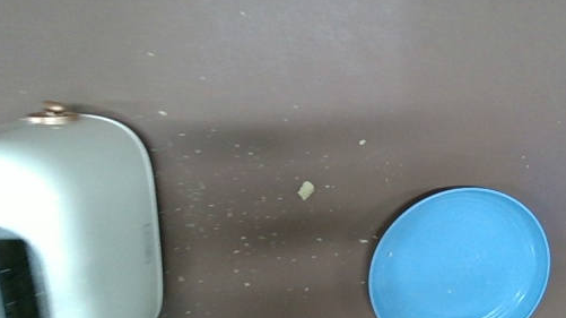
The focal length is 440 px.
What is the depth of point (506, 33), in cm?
42.2
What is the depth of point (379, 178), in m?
0.452
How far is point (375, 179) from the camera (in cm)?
45.3
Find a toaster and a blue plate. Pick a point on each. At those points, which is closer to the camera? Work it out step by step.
Toaster: pixel (64, 251), depth ~ 28.5 cm
Blue plate: pixel (461, 264), depth ~ 48.0 cm
Comparison: 28.5 < 48.0
Answer: toaster
